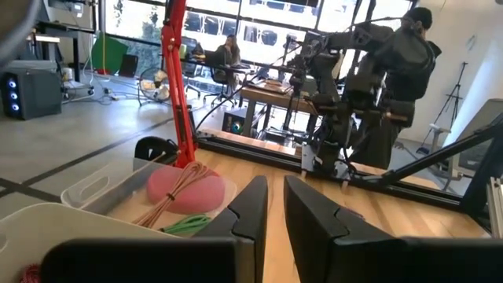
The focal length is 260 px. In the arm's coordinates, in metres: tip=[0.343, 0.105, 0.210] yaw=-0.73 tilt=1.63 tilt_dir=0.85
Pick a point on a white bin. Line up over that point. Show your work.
White bin: pixel (45, 224)
Spot straight below the gripper: below the picture
Error right in the picture ≈ -0.223 m
Error up in the picture ≈ 0.140 m
Picture right, in the arm's axes = (cos(yaw), sin(yaw)) = (cos(-0.73), sin(-0.73)) = (0.745, -0.667)
Picture up, in the arm's axes = (-sin(yaw), cos(yaw)) = (0.667, 0.745)
Move = error right * picture right + error up * picture up = -0.223 * (0.745, -0.667) + 0.140 * (0.667, 0.745) = (-0.073, 0.253) m
Target = tip + move = (0.343, 0.105) + (-0.073, 0.253) = (0.270, 0.358) m
Distance to move = sqrt((-0.073)^2 + 0.253^2) = 0.263 m
Lined up to begin with (within 0.02 m)? 0.263 >= 0.02, so no
